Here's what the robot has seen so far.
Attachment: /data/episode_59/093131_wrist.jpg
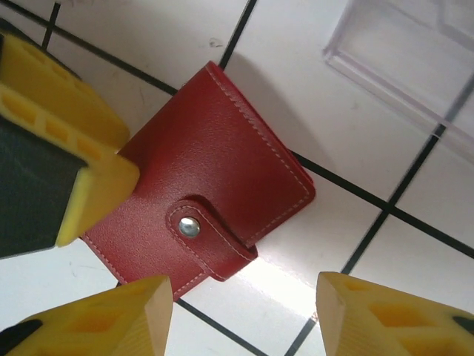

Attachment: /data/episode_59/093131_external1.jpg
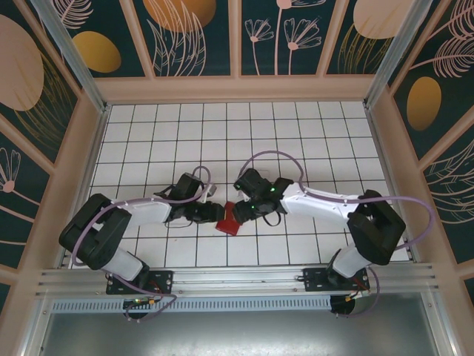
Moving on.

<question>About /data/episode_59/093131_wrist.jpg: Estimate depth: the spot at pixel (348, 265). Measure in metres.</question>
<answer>~0.14 metres.</answer>
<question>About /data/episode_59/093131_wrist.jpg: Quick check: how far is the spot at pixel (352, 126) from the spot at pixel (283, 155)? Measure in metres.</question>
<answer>~0.04 metres.</answer>
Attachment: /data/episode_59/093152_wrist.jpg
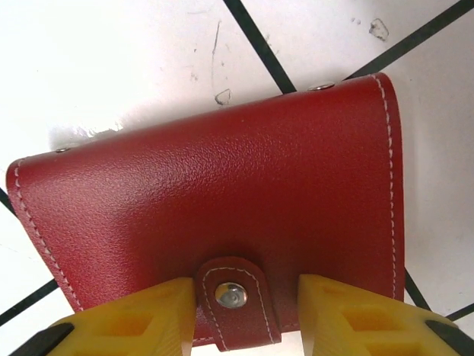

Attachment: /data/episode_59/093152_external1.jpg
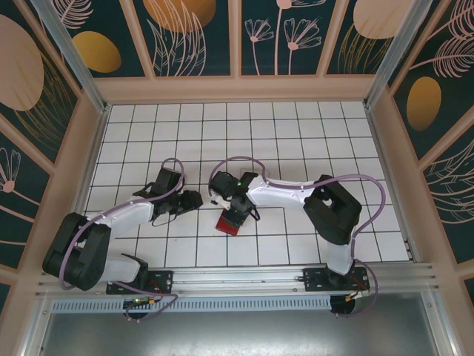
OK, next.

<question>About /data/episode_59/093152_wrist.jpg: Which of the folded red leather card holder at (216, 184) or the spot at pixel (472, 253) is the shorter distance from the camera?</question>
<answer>The folded red leather card holder at (216, 184).</answer>
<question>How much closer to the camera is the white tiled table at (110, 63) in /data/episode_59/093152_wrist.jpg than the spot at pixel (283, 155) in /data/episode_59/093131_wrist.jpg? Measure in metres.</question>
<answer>0.03 metres.</answer>
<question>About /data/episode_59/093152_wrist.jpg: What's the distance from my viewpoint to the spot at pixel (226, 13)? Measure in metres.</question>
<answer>~0.08 metres.</answer>
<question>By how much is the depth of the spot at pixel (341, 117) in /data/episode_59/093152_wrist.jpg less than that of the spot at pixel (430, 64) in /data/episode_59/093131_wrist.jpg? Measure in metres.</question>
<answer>0.05 metres.</answer>
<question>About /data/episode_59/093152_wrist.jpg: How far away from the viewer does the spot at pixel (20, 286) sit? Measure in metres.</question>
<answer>~0.12 metres.</answer>
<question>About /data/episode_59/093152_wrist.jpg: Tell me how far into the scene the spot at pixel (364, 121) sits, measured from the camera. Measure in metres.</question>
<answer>~0.07 metres.</answer>
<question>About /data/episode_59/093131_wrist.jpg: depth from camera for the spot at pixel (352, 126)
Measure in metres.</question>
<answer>~0.13 metres.</answer>
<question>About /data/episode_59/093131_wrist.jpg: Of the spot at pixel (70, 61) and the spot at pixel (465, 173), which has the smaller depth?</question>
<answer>The spot at pixel (465, 173).</answer>
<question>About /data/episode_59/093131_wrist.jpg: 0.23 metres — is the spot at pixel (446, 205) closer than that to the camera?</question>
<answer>Yes.</answer>
